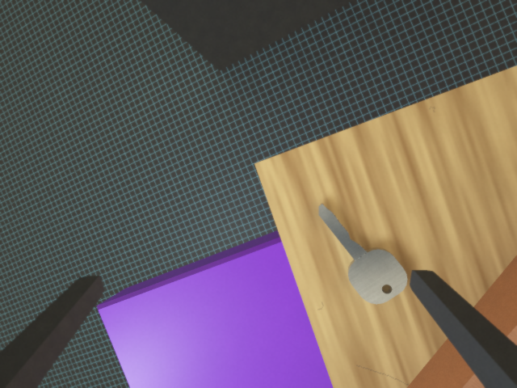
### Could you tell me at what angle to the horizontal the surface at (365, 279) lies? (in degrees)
0°

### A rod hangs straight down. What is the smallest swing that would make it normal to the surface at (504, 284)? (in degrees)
90°

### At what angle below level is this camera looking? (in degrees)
77°

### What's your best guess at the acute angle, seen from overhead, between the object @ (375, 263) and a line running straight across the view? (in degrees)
51°

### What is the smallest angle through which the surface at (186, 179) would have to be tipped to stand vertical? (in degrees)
90°

